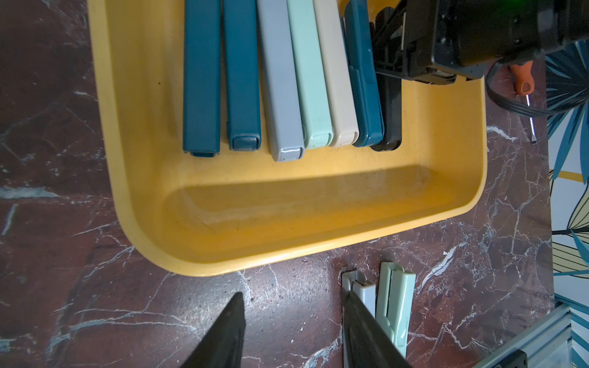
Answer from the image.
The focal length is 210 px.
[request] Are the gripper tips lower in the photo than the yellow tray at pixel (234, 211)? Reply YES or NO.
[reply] YES
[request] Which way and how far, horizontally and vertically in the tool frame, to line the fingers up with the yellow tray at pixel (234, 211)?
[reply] left 57 mm, down 25 mm
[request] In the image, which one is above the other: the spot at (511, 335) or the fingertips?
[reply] the fingertips
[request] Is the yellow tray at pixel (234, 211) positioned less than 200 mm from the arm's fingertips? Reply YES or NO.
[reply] YES
